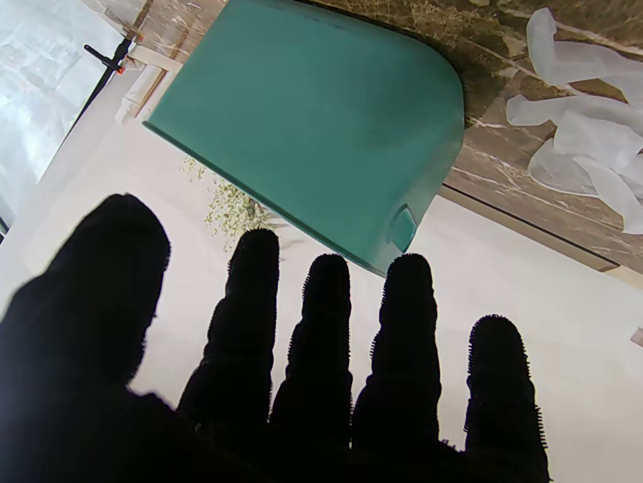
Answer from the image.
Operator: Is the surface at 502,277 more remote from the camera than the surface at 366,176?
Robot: yep
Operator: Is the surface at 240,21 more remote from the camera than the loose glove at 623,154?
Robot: yep
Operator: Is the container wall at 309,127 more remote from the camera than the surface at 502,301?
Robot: nope
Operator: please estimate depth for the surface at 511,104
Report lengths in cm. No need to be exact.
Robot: In this image, the depth of the surface at 511,104 is roughly 25 centimetres.
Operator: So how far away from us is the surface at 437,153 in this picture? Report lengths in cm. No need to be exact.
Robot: Relative to the camera, the surface at 437,153 sits at a depth of 28 centimetres.
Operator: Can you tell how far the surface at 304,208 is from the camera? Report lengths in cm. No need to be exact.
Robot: The distance from the camera to the surface at 304,208 comes out to 23 centimetres.
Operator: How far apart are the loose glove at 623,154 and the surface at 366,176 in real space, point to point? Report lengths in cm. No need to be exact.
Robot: The vector from the loose glove at 623,154 to the surface at 366,176 has a length of 13 centimetres.
